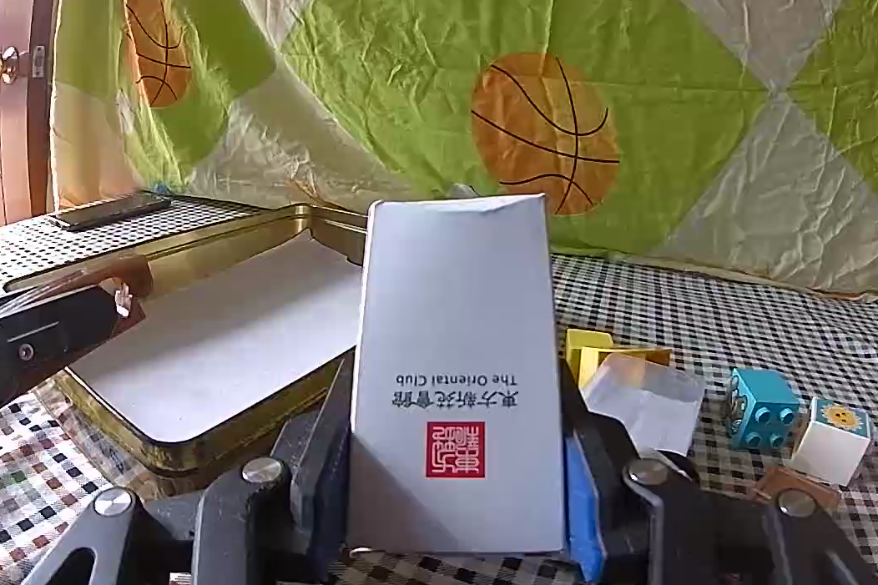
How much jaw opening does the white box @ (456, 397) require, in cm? About 3.9 cm across.
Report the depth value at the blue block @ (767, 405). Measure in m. I'd say 0.222 m.
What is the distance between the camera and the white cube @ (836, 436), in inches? Approximately 7.6 in.
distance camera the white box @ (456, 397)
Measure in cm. Roughly 9.4 cm from the viewpoint.
